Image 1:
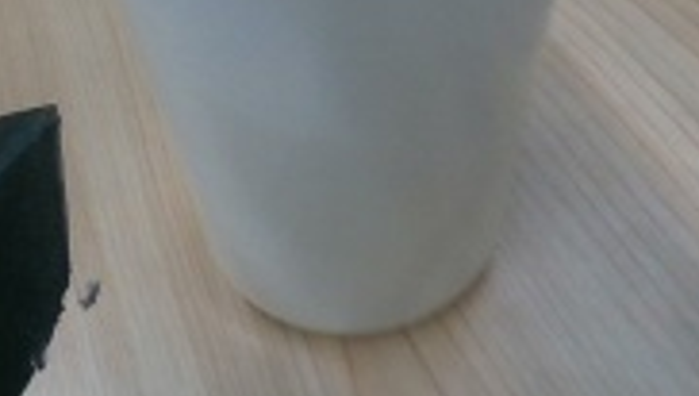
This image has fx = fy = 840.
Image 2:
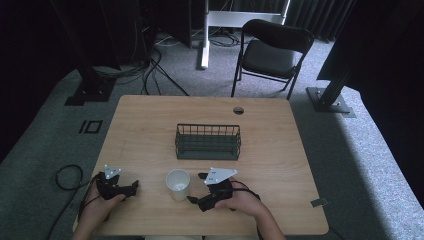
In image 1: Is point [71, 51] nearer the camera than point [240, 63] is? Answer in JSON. {"estimate": false}
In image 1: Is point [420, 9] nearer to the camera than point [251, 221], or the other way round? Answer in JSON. {"estimate": "point [420, 9]"}
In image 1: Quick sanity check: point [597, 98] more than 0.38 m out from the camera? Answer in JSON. {"estimate": false}
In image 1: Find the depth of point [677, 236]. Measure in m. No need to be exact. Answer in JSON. {"estimate_m": 0.18}
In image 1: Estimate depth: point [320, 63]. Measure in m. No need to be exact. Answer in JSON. {"estimate_m": 0.11}
